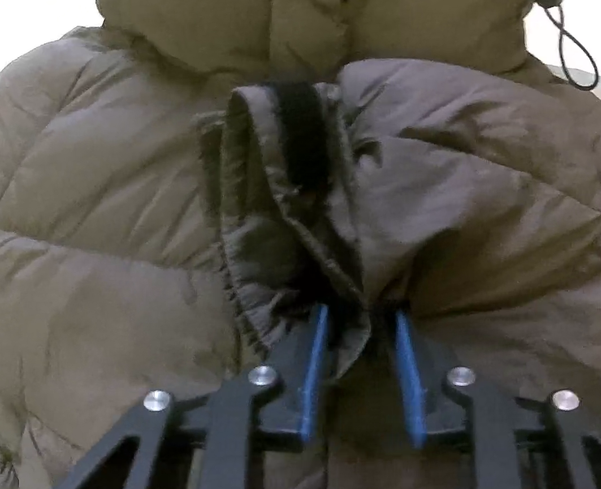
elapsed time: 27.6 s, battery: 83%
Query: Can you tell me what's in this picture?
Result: A robot gripper with blue-edged fingers is in front of a quilted olive-brown puffer jacket, where a folded flap with a black strip on it sticks out.
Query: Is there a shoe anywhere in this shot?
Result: No, there isn't.
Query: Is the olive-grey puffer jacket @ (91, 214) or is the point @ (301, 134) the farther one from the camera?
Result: Looks like the olive-grey puffer jacket.
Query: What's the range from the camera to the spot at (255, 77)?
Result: Somewhere near 150 mm.
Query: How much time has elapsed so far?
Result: The elapsed time is 27.6 s.
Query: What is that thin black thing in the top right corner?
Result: It's a loop of black cord.
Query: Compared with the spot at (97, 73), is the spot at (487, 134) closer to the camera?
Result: yes
